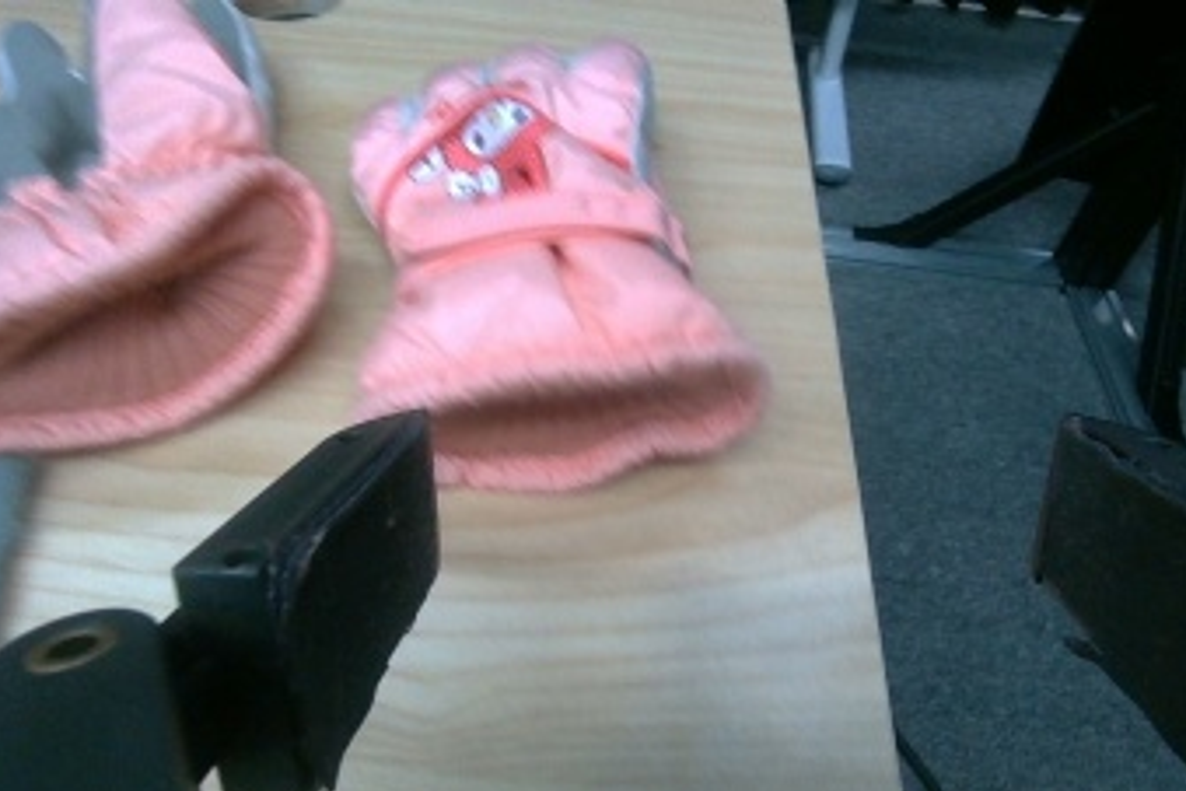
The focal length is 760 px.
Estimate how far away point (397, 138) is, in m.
0.240
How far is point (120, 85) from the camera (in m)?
0.223
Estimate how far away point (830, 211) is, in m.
1.317
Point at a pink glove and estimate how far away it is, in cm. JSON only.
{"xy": [575, 365], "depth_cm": 16.2}
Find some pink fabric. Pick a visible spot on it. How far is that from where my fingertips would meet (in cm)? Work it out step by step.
Where the fingertips would meet: at (720, 463), depth ≈ 11.2 cm
Pink fabric: at (138, 281), depth ≈ 17.3 cm
Ahead = object depth − fingertip depth = 17.3 − 11.2 = 6.1 cm
Right of the fingertips ≈ -12.9 cm
Down from the fingertips ≈ -3.8 cm
Total distance = √(ahead² + right² + down²) = √(6.1² + (-12.9)² + (-3.8)²) = 14.8 cm
